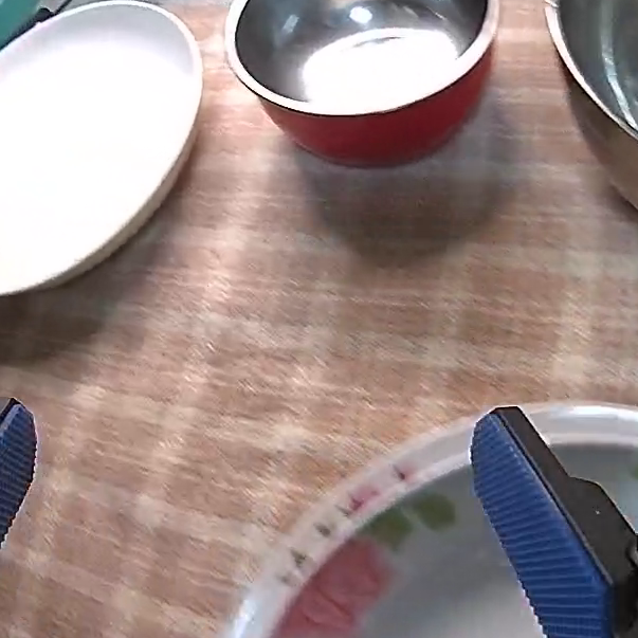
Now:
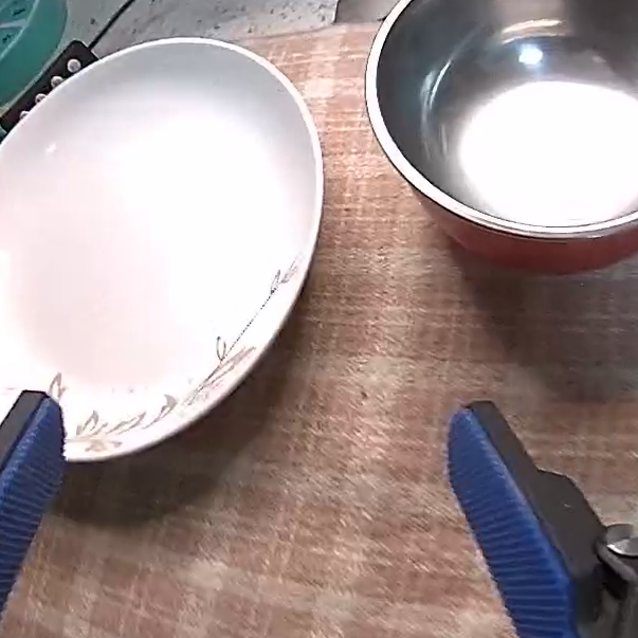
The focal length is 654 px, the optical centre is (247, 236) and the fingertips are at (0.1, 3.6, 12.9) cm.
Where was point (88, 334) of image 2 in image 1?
[18, 220]
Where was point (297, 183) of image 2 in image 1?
[181, 104]
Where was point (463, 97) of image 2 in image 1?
[310, 42]
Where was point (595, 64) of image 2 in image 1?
[409, 19]
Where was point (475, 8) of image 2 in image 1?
out of view
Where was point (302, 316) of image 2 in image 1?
[177, 200]
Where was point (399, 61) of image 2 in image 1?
[258, 13]
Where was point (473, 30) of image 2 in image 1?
out of view
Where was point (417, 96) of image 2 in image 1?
[272, 38]
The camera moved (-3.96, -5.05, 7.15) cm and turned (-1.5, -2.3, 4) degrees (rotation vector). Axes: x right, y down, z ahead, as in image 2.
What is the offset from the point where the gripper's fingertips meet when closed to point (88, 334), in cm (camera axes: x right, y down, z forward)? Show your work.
Same point in image 1: (18, 220)
Lens distortion: small
Corrected for the turn = (18, 220) rotated by (1.5, 2.3, -4) degrees = (46, 218)
Parallax in y = 218 - 334 = -116 px
Pixels from centre = 218 - 236 = -18 px
Depth = (focal length × move down - pixels from centre × move ahead) / parallax = (654 × (-5.05) - (-18) × 7.15) / (-116) = (-3302.7 - (-128.7)) / (-116) = -3174 / (-116) = 27.4 cm
Right of the camera ≈ -6.9 cm
Down from the camera ≈ 4.2 cm
From the fingertips = (right, down, depth) - fingertips = (-6.9, 4.2, 27.4) - (0.1, 3.6, 12.9) = (-7.0, 0.6, 14.5) cm
Between the fingers? no
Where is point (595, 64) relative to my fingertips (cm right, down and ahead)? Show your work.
Same point in image 1: (409, 19)
Lens distortion: too large to triangulate
Depth ≈ 19.7 cm
Right of the camera ≈ 12.0 cm
Down from the camera ≈ -5.9 cm
From the fingertips = (right, down, depth) - fingertips = (12.0, -5.9, 19.7) - (0.1, 3.6, 12.9) = (11.9, -9.5, 6.8) cm
Between the fingers? no
